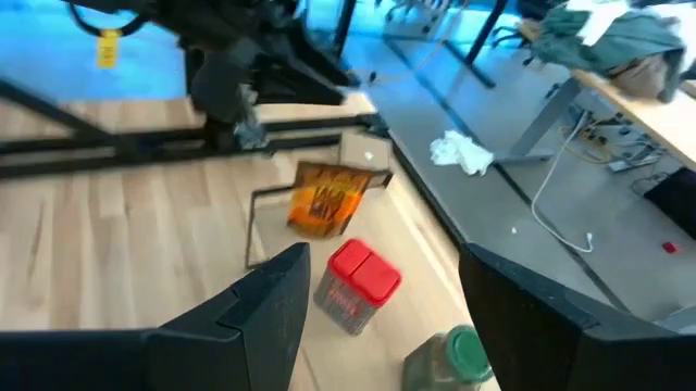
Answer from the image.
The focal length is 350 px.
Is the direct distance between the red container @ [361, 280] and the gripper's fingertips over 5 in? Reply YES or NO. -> YES
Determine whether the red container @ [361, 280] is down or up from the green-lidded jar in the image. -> Up
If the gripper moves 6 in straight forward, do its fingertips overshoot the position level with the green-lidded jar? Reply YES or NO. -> YES
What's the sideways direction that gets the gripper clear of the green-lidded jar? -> Left
